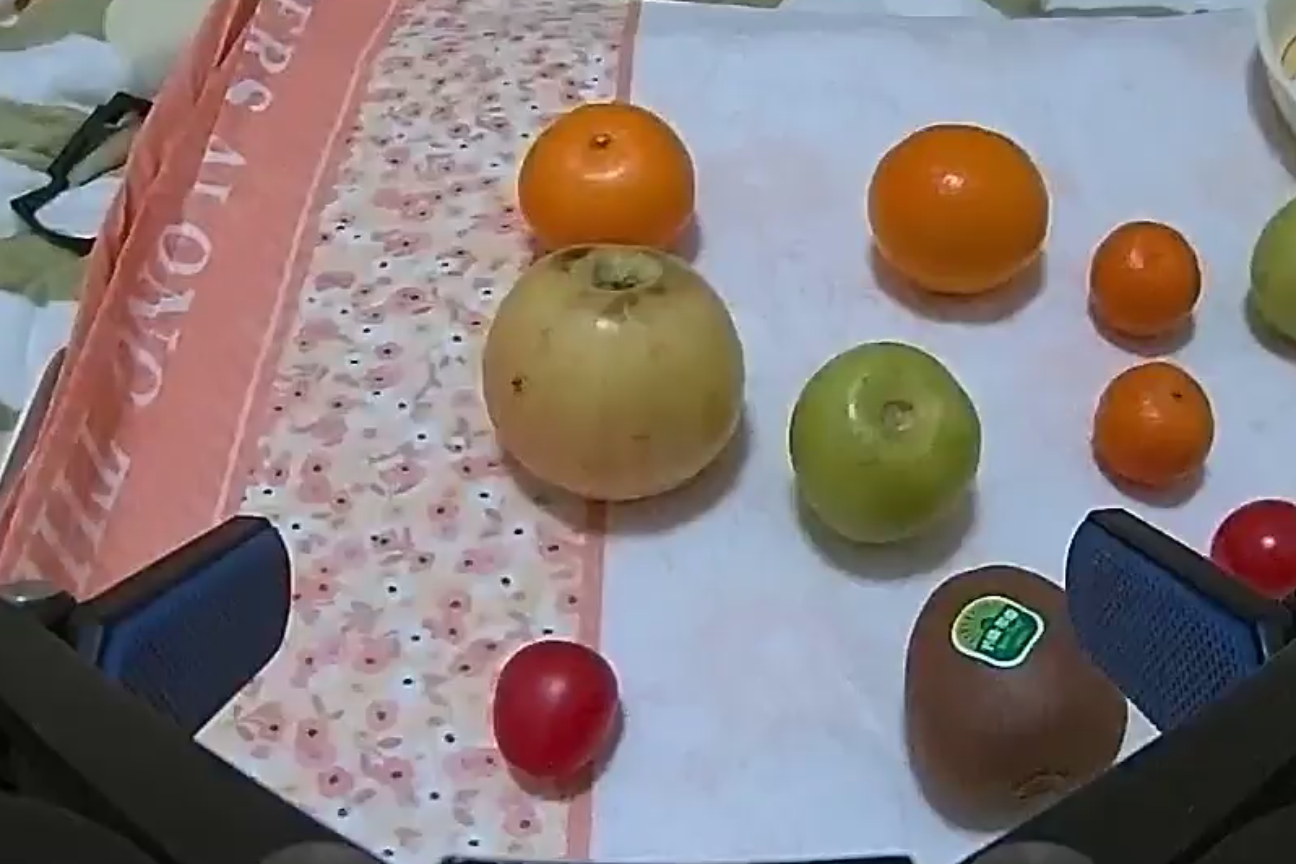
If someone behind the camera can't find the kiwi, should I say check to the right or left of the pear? right
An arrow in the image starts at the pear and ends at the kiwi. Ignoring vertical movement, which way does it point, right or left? right
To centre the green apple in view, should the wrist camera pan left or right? right
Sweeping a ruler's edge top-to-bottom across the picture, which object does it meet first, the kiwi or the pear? the pear
